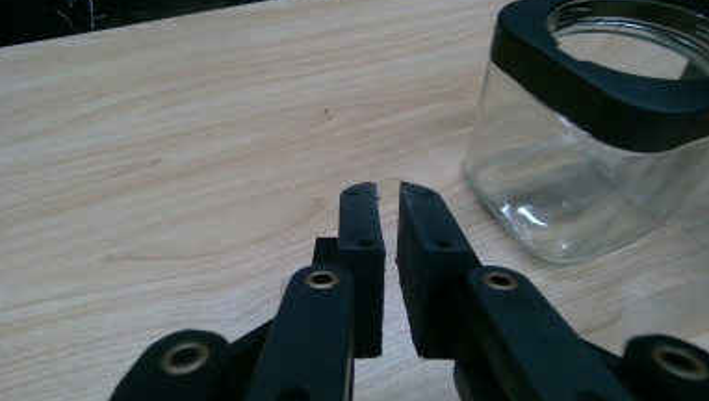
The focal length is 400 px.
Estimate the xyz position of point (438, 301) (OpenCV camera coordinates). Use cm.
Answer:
(1.6, 1.9, 7.6)

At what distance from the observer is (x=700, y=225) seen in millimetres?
182

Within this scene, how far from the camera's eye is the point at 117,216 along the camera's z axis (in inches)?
7.67

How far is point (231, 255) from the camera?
7.03 inches

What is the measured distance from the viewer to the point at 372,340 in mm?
78

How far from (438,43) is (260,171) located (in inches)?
6.60

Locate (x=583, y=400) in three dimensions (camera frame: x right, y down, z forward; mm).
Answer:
(26, 23, 47)

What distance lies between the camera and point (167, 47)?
0.299 meters

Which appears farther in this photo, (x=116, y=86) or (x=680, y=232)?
(x=116, y=86)

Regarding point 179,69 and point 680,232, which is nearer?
point 680,232

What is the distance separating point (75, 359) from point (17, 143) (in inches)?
6.11

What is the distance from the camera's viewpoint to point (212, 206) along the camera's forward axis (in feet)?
0.646

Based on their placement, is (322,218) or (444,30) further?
(444,30)

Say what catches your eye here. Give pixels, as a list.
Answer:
- glass jar (594, 147)

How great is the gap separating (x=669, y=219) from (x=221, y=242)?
204 mm

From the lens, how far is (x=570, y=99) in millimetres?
121

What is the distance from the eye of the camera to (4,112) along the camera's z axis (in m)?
0.253

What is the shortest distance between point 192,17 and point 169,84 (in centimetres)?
9.8
